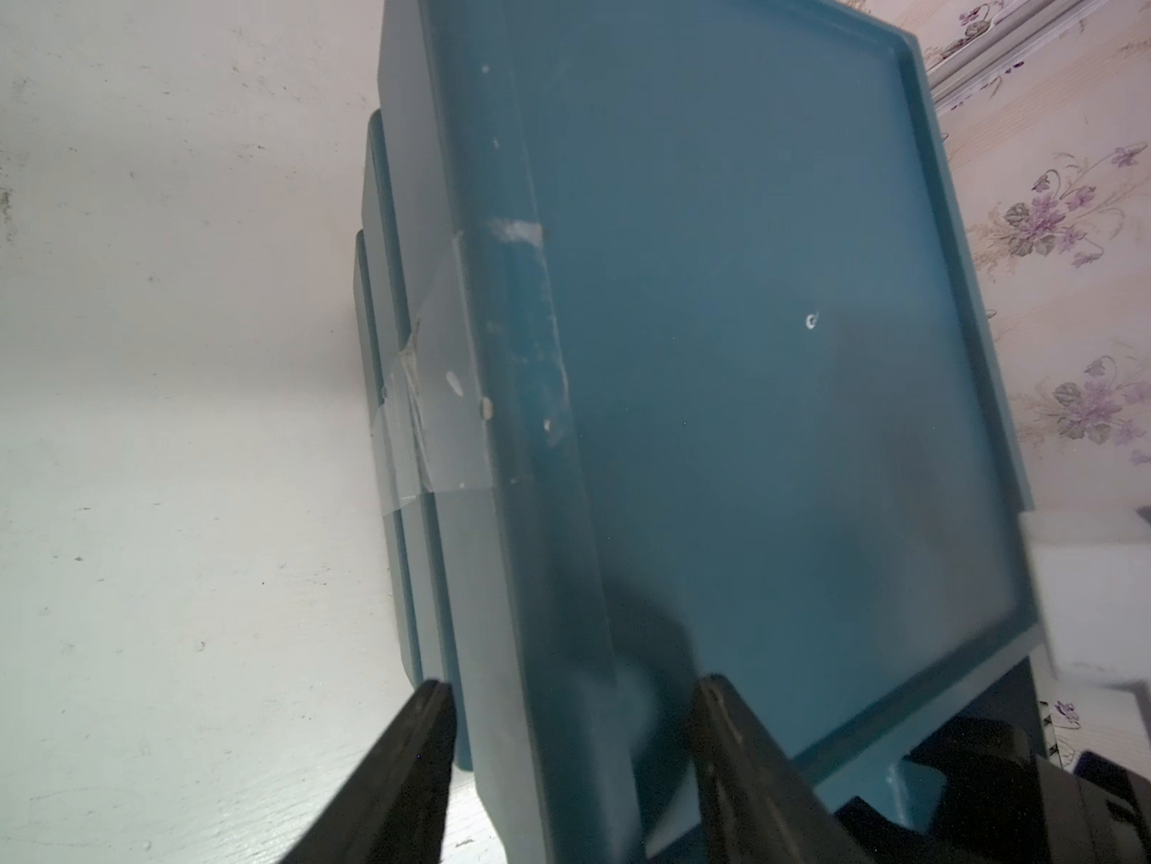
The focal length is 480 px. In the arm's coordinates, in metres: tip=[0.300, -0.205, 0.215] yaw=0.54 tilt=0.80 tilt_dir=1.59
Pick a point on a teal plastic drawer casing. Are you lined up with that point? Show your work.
Teal plastic drawer casing: at (754, 336)
Going straight down, the gripper lands at: (577, 699)
Error right in the picture ≈ 0.052 m
Error up in the picture ≈ 0.079 m
Picture right, in the arm's axes = (cos(yaw), sin(yaw)) = (cos(0.54), sin(0.54)) = (0.858, 0.514)
Picture up, in the arm's axes = (-sin(yaw), cos(yaw)) = (-0.514, 0.858)
Move = error right × picture right + error up × picture up = 0.052 × (0.858, 0.514) + 0.079 × (-0.514, 0.858) = (0.004, 0.095) m
Target = tip + move = (0.300, -0.205) + (0.004, 0.095) = (0.304, -0.110) m
Length of the move = √(0.004² + 0.095²) = 0.095 m
Lined up (within 0.02 m)? 0.095 ≥ 0.02, so no
